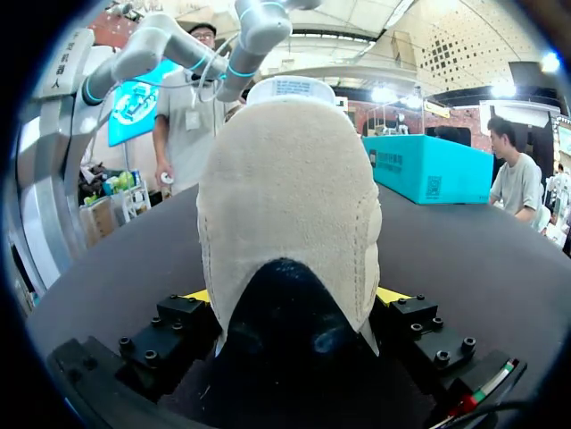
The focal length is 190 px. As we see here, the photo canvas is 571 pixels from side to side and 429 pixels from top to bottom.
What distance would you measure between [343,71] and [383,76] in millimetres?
1340

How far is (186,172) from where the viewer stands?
0.795 metres

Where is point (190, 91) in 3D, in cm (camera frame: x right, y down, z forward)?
(-54.3, -64.7, 66.9)

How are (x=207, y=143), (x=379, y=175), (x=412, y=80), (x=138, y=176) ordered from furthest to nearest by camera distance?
(x=412, y=80), (x=138, y=176), (x=207, y=143), (x=379, y=175)

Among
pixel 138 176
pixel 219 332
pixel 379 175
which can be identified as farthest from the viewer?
pixel 138 176

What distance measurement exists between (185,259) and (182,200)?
32.5cm

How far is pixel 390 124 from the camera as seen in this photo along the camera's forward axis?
4610 mm

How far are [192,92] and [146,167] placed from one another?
7.457 ft

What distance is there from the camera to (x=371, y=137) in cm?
52.6

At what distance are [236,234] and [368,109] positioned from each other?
6.536 m

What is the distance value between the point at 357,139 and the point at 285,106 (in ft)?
0.083

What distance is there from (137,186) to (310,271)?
2.218m

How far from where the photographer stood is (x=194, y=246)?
213mm

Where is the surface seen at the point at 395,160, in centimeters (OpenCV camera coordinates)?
(23.8, -14.5, 39.7)

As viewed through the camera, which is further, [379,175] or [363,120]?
[363,120]

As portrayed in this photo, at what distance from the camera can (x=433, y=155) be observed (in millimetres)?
284

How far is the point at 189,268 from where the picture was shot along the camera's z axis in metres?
0.168

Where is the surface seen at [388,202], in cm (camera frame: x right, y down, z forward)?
(17.9, -3.5, 34.1)

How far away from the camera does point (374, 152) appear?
0.518 metres

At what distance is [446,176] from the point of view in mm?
300

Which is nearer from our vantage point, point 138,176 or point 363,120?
point 138,176

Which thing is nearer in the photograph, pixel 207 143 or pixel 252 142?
pixel 252 142

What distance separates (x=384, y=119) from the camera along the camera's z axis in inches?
191.54
